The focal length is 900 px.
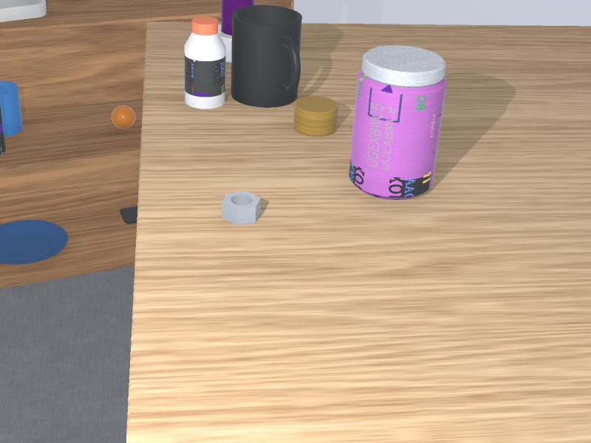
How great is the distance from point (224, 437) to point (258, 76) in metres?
0.562

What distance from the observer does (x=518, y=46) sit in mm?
1326

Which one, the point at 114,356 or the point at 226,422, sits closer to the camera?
the point at 226,422

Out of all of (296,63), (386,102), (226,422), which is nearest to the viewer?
(226,422)

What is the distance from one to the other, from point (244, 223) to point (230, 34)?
1.445ft

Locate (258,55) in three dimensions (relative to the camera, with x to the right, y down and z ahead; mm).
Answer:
(-43, -192, 1047)

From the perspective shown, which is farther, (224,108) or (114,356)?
(114,356)

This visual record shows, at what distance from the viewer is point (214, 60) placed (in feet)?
3.412

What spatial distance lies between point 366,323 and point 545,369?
13.9 centimetres

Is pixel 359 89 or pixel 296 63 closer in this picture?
pixel 359 89

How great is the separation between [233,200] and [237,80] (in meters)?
0.274

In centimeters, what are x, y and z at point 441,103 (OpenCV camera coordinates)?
(13.9, -11.2, 85.8)

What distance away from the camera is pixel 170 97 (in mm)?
1092

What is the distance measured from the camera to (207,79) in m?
1.048

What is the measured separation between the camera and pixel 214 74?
3.441ft

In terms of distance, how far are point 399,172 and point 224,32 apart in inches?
17.12

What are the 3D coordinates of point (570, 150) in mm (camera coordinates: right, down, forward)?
(310, -80, 1017)

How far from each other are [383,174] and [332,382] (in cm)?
28.4

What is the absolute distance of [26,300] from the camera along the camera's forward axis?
207.0cm

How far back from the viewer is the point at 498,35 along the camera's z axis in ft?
4.484

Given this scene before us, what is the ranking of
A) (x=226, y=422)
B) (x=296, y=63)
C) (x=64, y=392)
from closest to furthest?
(x=226, y=422) → (x=296, y=63) → (x=64, y=392)

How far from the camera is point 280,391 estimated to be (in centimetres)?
63.5

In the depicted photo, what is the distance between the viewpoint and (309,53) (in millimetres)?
1254
